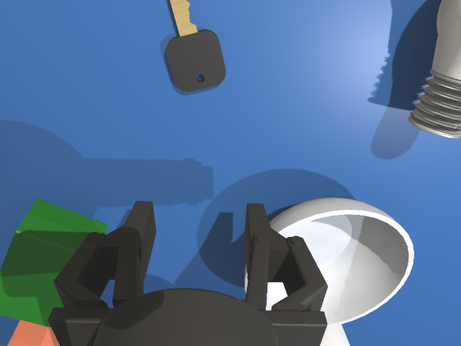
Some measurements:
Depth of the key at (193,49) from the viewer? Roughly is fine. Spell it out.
sixteen centimetres

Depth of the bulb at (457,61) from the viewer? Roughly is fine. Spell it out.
fifteen centimetres

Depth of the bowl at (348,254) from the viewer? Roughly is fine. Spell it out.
twenty-four centimetres

